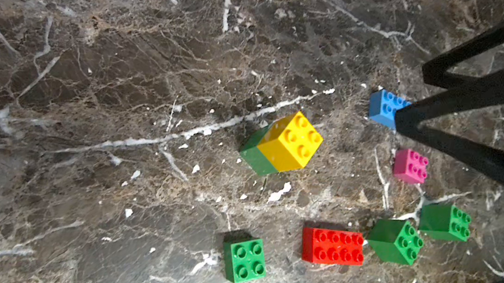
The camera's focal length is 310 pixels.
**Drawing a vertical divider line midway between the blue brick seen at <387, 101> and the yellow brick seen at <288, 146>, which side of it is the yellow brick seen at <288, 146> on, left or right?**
left

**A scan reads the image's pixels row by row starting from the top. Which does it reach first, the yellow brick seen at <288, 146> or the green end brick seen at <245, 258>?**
the yellow brick

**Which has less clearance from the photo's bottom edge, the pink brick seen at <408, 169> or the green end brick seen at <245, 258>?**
the green end brick

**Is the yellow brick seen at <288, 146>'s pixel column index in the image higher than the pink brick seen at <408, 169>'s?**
no

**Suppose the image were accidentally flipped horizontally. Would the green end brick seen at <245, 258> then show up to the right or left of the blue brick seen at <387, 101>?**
right

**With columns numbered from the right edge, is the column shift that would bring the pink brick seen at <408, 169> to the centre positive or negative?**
positive

